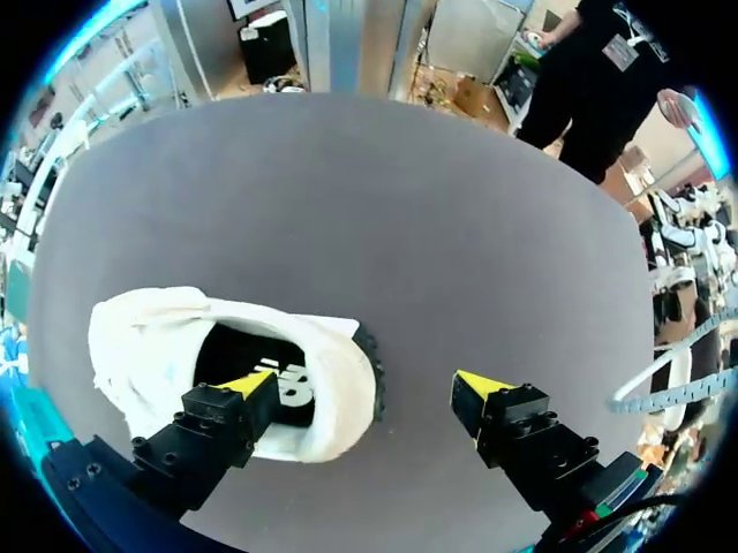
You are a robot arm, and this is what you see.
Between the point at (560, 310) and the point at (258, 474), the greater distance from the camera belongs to the point at (560, 310).
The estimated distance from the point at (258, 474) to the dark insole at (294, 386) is 119 millimetres.
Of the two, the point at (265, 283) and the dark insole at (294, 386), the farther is the point at (265, 283).
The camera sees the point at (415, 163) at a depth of 247 millimetres.
